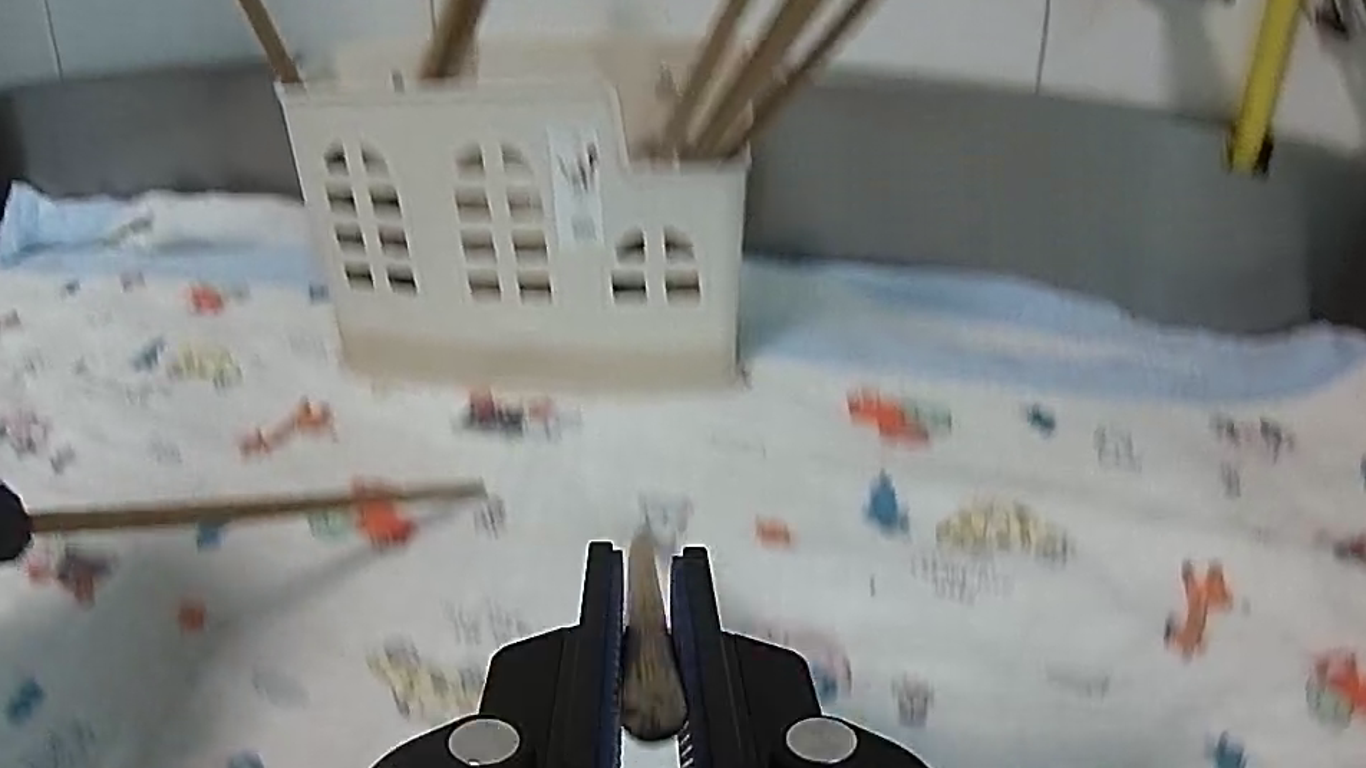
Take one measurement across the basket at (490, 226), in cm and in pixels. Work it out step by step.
Actual size ≈ 15.5 cm
Edges: (510, 40), (519, 386)
Size in pixels = sqrt((519 - 510)^2 + (386 - 40)^2) = 346 px
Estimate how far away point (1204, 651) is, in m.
0.25
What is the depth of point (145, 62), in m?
0.52
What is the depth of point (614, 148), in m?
0.33
